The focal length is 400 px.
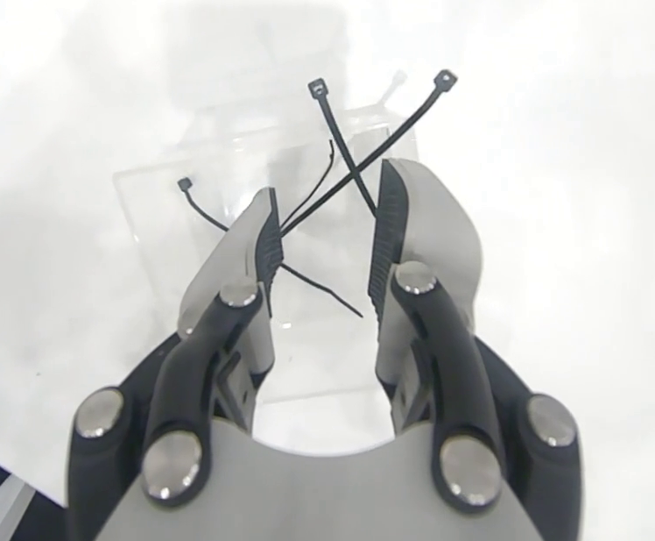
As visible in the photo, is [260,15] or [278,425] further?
[278,425]

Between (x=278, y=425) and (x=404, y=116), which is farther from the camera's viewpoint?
(x=278, y=425)

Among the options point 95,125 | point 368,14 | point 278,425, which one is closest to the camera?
point 368,14

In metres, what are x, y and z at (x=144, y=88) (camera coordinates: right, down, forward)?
(-0.071, -0.071, 0.138)

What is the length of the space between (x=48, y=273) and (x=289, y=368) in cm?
11.7

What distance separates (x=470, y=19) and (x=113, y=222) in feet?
0.539

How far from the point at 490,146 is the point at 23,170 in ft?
0.627

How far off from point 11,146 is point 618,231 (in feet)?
0.831

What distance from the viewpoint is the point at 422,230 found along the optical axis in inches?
3.82

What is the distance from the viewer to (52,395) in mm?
209

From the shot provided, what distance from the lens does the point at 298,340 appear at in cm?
19.0

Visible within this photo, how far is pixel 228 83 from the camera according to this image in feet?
0.450

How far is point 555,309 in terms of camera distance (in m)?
0.181

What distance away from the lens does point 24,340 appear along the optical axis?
0.194m

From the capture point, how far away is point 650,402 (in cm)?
20.4

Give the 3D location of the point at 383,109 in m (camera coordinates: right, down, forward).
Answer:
(0.021, -0.063, 0.141)

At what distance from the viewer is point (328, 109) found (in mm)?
138

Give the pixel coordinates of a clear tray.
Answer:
(159, 222)
